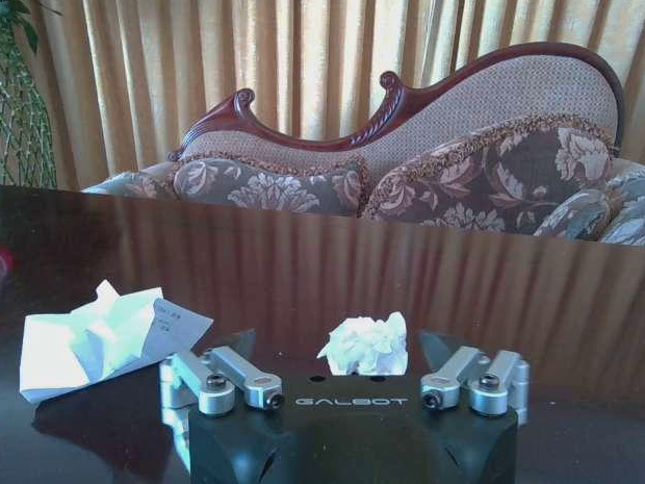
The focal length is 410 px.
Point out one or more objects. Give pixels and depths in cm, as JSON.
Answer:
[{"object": "paper wad", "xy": [366, 341], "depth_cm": 21.1}]

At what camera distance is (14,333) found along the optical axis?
24.4cm

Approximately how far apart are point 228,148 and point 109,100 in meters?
1.163

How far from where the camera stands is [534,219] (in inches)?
48.62

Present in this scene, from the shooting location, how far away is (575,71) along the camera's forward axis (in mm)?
1344

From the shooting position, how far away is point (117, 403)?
0.634 feet

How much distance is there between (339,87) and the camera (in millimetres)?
2039

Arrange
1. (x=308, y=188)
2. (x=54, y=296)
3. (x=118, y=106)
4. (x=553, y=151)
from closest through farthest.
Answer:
(x=54, y=296)
(x=553, y=151)
(x=308, y=188)
(x=118, y=106)

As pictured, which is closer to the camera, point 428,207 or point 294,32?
point 428,207

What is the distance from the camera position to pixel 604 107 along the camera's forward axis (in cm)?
135.0

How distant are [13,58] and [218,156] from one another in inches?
39.02

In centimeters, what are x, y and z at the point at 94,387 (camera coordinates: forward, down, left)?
(20.2, 7.4, 11.6)

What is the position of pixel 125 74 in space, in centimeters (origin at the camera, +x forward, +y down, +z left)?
(218.2, -90.7, 106.6)

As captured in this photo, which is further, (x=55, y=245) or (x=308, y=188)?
(x=308, y=188)

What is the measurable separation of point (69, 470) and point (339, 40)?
2.094 m

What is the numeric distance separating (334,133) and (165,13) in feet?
3.449

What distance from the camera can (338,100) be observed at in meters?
2.063

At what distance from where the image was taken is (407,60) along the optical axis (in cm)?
192.3
